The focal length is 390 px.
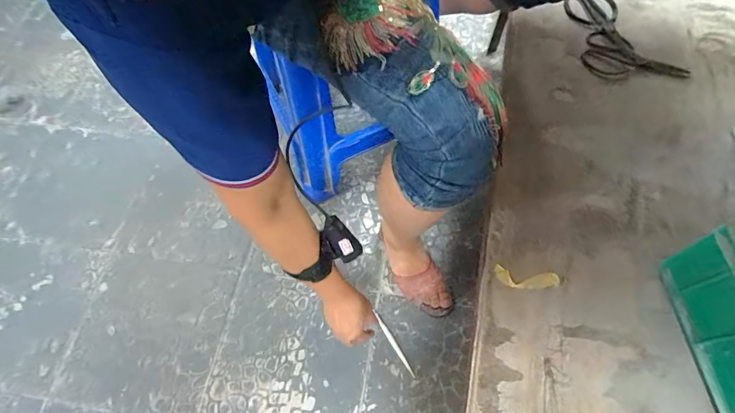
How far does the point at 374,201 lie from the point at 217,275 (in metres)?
0.38

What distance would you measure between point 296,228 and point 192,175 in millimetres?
543

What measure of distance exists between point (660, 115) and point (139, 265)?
41.53 inches

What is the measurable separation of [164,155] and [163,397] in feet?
1.73

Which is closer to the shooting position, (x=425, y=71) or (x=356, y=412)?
(x=425, y=71)

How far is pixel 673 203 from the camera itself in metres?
0.60

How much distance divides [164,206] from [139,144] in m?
0.17

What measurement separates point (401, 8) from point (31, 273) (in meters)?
0.90

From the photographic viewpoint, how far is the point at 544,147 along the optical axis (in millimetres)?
651

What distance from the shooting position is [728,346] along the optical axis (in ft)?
1.54

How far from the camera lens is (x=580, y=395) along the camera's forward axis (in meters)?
0.49

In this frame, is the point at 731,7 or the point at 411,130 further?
the point at 731,7

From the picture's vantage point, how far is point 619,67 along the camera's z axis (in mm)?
723

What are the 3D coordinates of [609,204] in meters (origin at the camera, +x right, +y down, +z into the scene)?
(0.382, -0.004, 0.609)

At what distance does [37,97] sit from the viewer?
39.88 inches

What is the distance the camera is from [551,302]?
54.5cm

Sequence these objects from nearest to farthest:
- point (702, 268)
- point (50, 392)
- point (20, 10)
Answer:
point (702, 268) < point (50, 392) < point (20, 10)

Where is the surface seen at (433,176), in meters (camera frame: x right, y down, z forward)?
(0.075, -0.033, 0.437)

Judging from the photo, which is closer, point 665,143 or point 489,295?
point 489,295

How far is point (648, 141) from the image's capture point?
656 mm

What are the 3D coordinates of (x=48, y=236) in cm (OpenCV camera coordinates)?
(-68.6, 6.4, 86.3)

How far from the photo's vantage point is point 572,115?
0.68 metres

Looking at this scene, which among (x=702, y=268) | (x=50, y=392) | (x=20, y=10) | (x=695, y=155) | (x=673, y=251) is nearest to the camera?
(x=702, y=268)
